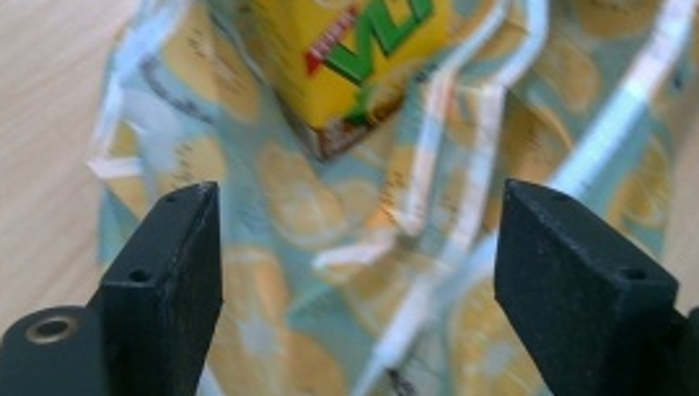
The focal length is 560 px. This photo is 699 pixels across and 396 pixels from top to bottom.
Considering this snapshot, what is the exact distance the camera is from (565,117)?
233 millimetres

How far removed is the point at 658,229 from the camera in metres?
0.217

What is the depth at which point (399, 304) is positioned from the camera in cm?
19.9

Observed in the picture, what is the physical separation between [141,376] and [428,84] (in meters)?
0.161

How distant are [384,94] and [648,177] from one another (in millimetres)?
105

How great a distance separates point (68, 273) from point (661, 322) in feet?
0.718

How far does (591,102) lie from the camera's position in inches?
9.24

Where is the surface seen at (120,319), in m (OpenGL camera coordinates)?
(-0.029, -0.015, -0.069)

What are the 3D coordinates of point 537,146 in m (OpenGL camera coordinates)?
(0.075, 0.021, -0.231)

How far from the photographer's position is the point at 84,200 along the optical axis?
24.2 centimetres

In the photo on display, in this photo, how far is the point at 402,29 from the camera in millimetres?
208

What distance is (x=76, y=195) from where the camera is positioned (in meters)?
0.243

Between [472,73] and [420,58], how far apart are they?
0.089 feet

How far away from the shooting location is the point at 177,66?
17.0 cm

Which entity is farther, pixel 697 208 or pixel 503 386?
pixel 697 208

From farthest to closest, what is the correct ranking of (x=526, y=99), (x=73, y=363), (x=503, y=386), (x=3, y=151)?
(x=3, y=151) > (x=526, y=99) > (x=503, y=386) > (x=73, y=363)

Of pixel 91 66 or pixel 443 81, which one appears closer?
pixel 443 81

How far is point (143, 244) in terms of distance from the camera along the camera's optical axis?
78 millimetres

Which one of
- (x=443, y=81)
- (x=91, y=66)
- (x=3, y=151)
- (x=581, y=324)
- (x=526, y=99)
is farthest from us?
(x=91, y=66)

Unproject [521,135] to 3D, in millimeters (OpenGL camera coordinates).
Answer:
(69, 25, -232)

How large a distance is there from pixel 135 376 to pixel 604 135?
0.535 feet

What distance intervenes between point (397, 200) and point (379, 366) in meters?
0.059

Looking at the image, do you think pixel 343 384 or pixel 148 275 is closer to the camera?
pixel 148 275
